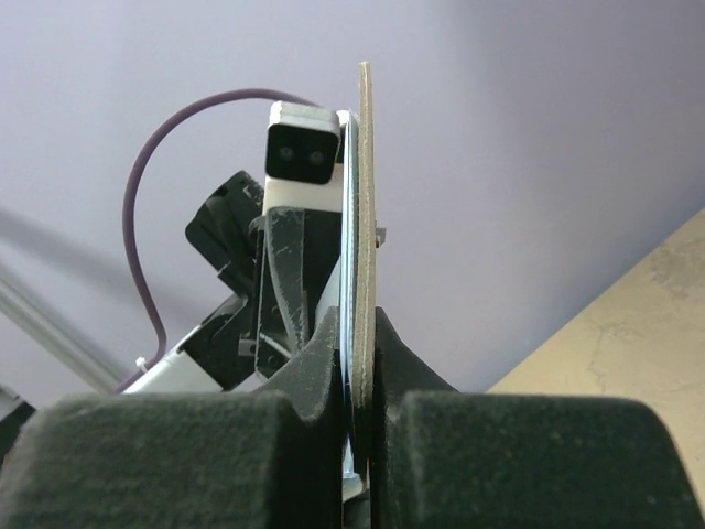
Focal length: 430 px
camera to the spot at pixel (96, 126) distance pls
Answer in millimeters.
Maybe 615mm.

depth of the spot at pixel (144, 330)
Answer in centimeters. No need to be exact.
Approximately 70cm.

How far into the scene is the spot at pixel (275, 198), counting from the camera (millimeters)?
About 273mm from the camera.

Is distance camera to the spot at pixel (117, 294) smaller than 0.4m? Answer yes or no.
no

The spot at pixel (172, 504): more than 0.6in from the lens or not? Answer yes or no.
yes

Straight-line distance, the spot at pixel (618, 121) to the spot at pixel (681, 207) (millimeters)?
Straight line: 172mm.

